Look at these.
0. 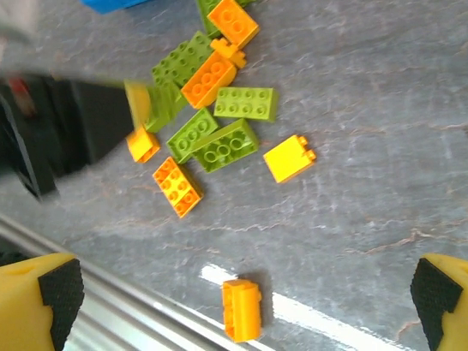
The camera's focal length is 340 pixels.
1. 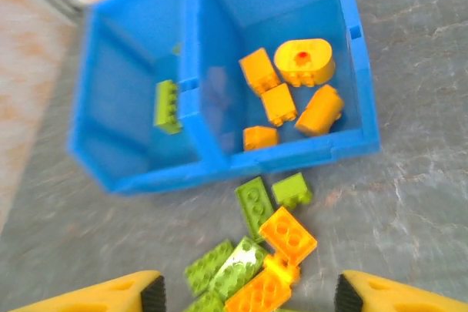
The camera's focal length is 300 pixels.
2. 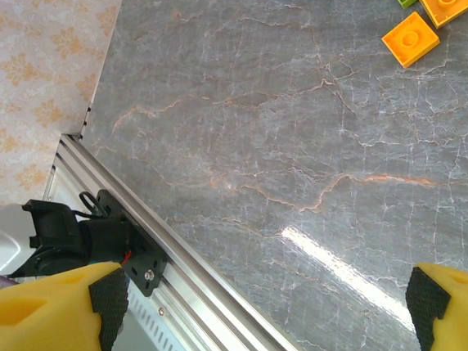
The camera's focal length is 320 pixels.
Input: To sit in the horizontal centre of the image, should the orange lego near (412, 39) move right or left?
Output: left
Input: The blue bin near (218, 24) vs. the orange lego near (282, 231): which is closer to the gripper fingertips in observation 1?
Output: the orange lego
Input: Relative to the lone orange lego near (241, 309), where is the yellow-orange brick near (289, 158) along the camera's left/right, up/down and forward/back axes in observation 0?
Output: right by 45 mm, up by 136 mm, forward by 17 mm
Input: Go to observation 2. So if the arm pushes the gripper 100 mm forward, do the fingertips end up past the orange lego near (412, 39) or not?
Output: no
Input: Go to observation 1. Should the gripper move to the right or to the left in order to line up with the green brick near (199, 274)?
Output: left
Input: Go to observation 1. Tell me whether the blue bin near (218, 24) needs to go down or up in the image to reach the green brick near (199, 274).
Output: down
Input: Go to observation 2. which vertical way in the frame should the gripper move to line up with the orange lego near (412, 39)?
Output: up
